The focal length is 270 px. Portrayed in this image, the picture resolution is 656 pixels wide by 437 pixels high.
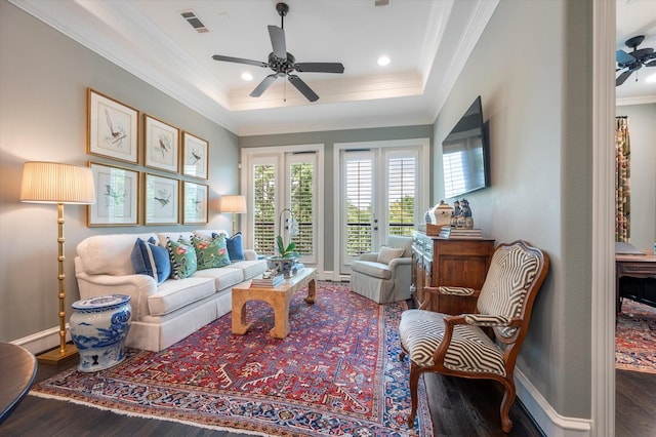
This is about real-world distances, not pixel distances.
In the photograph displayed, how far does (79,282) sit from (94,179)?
1.06 metres

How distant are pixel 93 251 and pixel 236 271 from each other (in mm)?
1464

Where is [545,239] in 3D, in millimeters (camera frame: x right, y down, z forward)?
(1247, 120, 1540)

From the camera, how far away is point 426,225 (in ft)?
8.50

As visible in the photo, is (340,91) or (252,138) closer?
(340,91)

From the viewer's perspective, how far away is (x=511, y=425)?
150 centimetres

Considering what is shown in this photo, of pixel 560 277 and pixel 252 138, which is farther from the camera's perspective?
pixel 252 138

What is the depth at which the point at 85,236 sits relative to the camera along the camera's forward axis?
2.76m

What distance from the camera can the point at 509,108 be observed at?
1978mm

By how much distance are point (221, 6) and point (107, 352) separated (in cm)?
334

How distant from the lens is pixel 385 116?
4883 millimetres

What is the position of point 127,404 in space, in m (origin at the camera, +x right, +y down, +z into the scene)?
(-1.26, 1.17, 1.69)

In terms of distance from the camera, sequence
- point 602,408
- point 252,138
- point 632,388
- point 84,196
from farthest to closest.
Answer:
point 252,138 → point 84,196 → point 632,388 → point 602,408

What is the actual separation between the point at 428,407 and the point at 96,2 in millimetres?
4295

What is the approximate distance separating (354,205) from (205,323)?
3.18 metres

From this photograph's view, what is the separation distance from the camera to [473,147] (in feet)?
8.18

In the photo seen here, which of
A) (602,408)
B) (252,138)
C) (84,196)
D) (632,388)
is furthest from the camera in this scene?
(252,138)

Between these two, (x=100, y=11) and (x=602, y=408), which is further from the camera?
(x=100, y=11)

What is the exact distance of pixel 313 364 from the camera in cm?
217

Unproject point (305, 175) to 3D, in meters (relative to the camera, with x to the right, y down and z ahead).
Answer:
(-0.43, -0.84, 5.30)

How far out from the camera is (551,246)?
4.85 ft

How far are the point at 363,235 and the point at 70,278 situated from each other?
403 centimetres

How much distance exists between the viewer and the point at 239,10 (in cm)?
281
